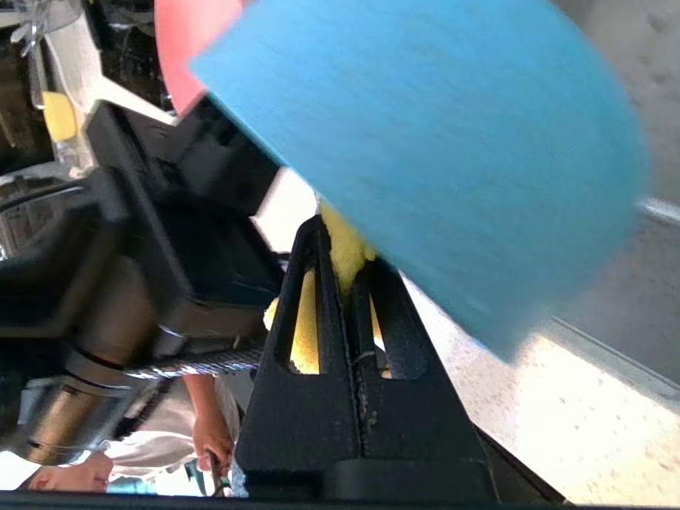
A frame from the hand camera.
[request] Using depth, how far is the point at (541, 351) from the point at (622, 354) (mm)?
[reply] ~39 mm.
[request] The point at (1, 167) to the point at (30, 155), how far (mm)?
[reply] ~74 mm.
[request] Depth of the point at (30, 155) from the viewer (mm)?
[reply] ~1122 mm.
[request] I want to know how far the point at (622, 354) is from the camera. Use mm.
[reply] ~272 mm.
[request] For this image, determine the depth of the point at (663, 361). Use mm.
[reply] ~270 mm.
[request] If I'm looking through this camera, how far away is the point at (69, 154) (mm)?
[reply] ~1123 mm.
